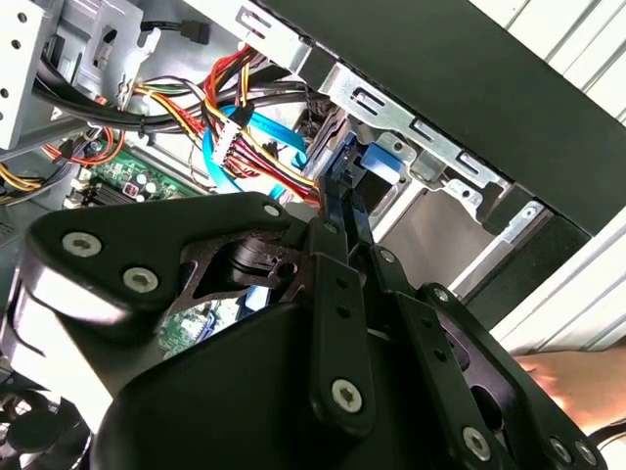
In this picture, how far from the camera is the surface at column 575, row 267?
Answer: around 35.5 cm
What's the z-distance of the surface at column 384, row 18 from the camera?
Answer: around 12.2 cm
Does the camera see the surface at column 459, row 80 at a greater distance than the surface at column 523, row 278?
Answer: no
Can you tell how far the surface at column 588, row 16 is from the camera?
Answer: around 26.9 cm
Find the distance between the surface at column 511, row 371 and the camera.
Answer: around 9.8 cm
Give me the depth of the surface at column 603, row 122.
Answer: around 13.3 cm
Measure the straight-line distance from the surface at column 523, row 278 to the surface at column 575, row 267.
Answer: around 25.0 cm
